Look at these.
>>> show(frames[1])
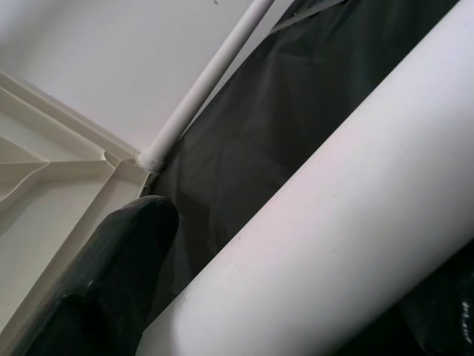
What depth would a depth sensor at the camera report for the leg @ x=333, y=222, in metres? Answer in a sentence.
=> Its depth is about 0.060 m.
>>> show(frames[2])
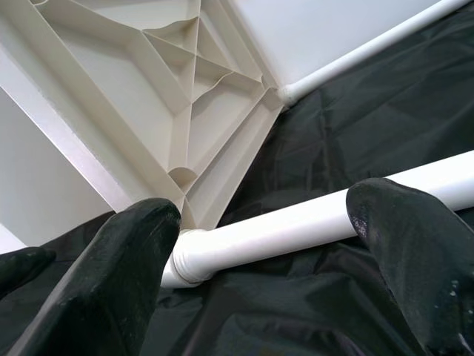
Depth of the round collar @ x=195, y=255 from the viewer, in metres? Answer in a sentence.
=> I'd estimate 0.290 m.
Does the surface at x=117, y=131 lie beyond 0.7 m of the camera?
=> No
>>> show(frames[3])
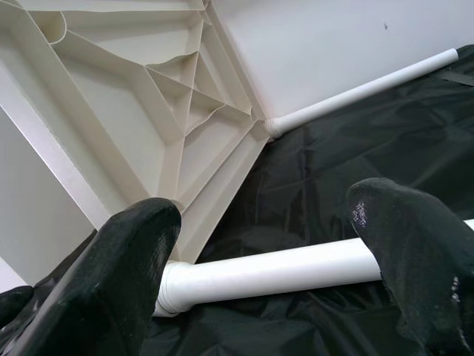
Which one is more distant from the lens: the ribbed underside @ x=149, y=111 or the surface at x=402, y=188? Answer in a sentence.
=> The ribbed underside @ x=149, y=111 is deeper.
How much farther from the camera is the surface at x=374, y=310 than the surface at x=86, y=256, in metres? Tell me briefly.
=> 0.164 m more distance.
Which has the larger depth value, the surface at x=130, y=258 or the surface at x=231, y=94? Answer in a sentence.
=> The farther one is the surface at x=231, y=94.
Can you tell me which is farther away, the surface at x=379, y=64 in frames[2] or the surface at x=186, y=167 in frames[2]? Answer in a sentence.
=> It would be the surface at x=379, y=64 in frames[2].
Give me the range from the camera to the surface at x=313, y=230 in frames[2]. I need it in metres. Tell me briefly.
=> Around 0.240 m.
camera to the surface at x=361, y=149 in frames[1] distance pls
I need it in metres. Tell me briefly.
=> Looks like 0.062 m.
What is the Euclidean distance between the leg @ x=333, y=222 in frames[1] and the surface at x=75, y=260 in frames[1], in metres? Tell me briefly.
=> roughly 0.055 m
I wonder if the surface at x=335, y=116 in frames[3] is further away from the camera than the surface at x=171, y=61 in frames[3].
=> Yes
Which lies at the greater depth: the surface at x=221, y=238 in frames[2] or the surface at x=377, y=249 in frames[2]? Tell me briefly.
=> the surface at x=221, y=238 in frames[2]
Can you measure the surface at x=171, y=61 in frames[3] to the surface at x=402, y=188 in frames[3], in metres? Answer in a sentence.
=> It comes to 0.462 m.
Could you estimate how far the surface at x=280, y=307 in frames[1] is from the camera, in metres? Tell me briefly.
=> Close to 0.061 m.
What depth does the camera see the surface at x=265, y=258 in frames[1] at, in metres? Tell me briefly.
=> Looks like 0.066 m.
